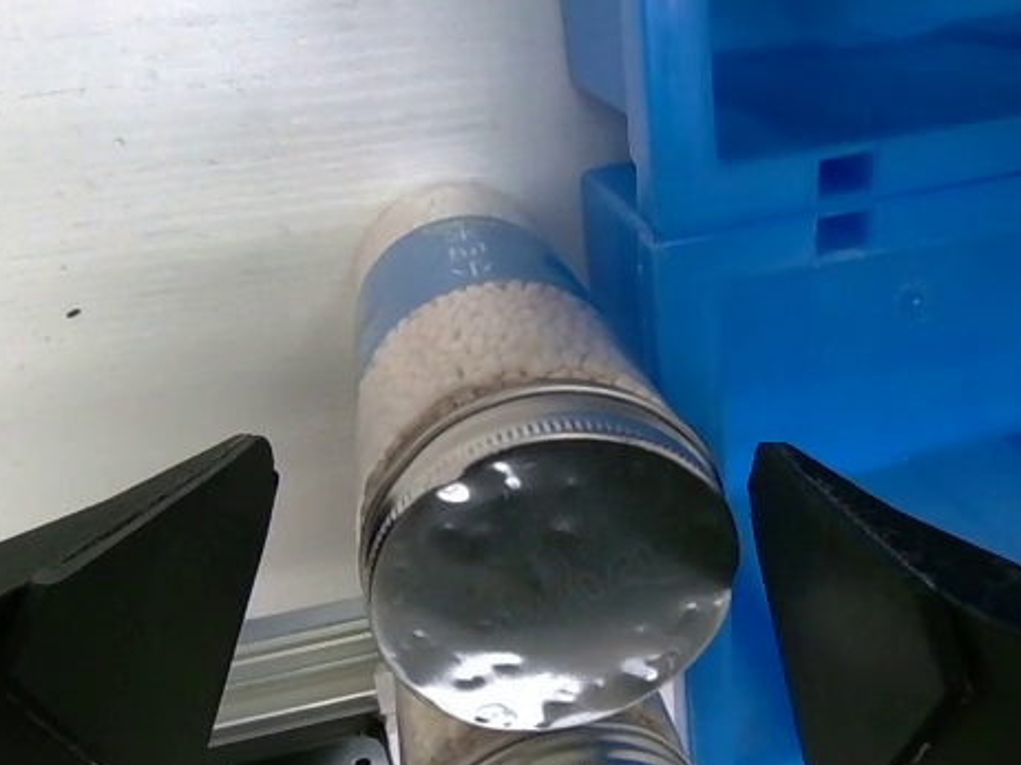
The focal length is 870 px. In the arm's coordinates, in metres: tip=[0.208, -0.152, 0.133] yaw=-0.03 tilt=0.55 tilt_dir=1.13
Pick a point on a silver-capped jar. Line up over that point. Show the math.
Silver-capped jar: pixel (546, 551)
Spot straight below the gripper: (506, 459)
Error right in the picture ≈ 0.001 m
Error up in the picture ≈ -0.002 m
Picture right, in the arm's axes = (cos(yaw), sin(yaw)) = (cos(-0.03), sin(-0.03)) = (1.000, -0.030)
Picture up, in the arm's axes = (-sin(yaw), cos(yaw)) = (0.030, 1.000)
Move = error right * picture right + error up * picture up = 0.001 * (1.000, -0.030) + (-0.002) * (0.030, 1.000) = (0.001, -0.002) m
Goal = tip + move = (0.208, -0.152) + (0.001, -0.002) = (0.209, -0.154) m
Distance to move = sqrt(0.001^2 + (-0.002)^2) = 0.002 m
Lined up already (within 0.02 m)? 0.002 < 0.02, so yes
